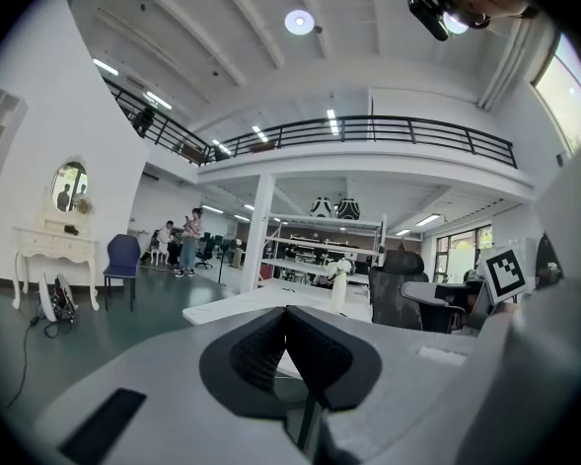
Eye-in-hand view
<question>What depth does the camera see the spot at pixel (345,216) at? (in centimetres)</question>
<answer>226</answer>
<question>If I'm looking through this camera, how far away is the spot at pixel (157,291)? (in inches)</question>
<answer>71</answer>
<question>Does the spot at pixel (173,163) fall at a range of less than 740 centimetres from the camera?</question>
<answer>Yes</answer>
